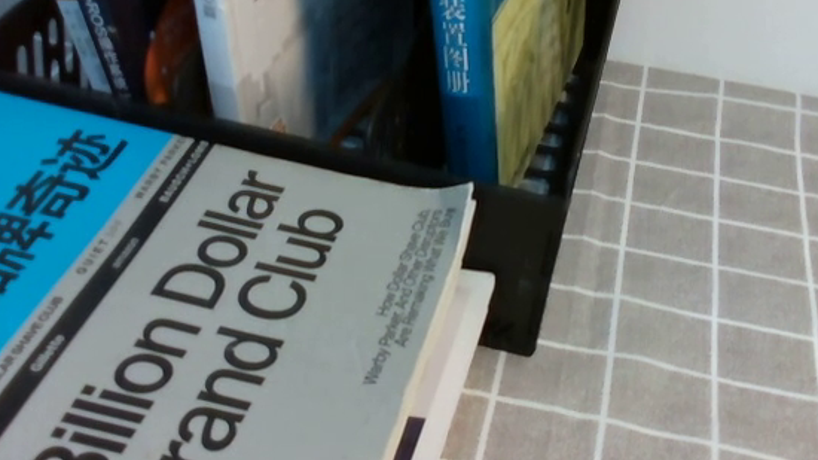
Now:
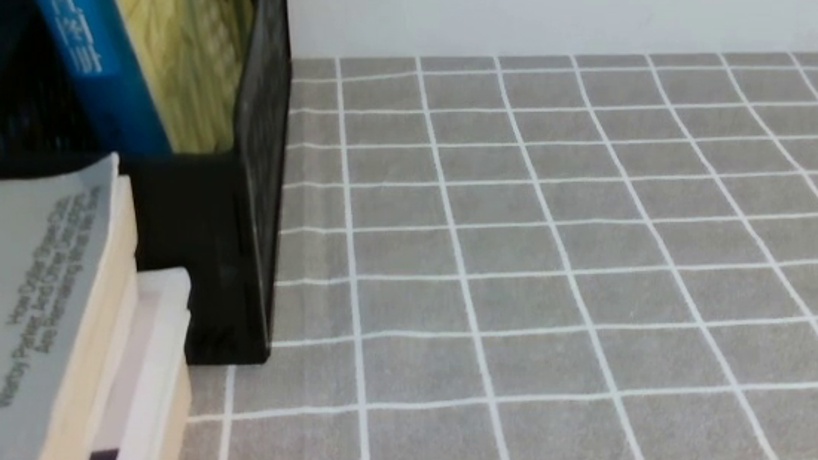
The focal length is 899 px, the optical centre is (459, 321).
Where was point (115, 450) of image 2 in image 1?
[423, 418]
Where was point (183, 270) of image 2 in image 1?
[492, 275]
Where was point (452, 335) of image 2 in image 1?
[693, 374]
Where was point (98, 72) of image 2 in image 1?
[464, 93]
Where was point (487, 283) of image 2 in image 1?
[735, 331]
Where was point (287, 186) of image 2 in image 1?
[576, 191]
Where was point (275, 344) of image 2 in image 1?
[541, 342]
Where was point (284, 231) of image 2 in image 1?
[566, 235]
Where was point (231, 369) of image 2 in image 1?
[502, 355]
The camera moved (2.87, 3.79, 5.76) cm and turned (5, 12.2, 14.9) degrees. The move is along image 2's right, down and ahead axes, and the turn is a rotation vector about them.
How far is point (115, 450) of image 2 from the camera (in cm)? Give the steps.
In image 1: (423, 418)
Lens distortion: small
Without the rotation = (423, 418) rotated by (-5, -12.2, -14.9) degrees = (265, 534)
Disparity in x = 265 - 115 = 150 px
Pixels from centre = 265 - 459 = -194 px
Depth = (focal length × move right - pixels from centre × move ahead) / disparity = (899 × 2.87 - (-194) × 5.76) / 150 = (2580.13 - (-1117.44)) / 150 = 3697.57 / 150 = 24.7 cm
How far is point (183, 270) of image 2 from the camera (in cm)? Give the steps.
In image 1: (492, 275)
Lens distortion: small
Without the rotation = (492, 275) rotated by (-5, -12.2, -14.9) degrees = (298, 371)
Disparity in x = 298 - 183 = 115 px
Pixels from centre = 298 - 459 = -161 px
Depth = (focal length × move right - pixels from centre × move ahead) / disparity = (899 × 2.87 - (-161) × 5.76) / 115 = (2580.13 - (-927.36)) / 115 = 3507.49 / 115 = 30.5 cm
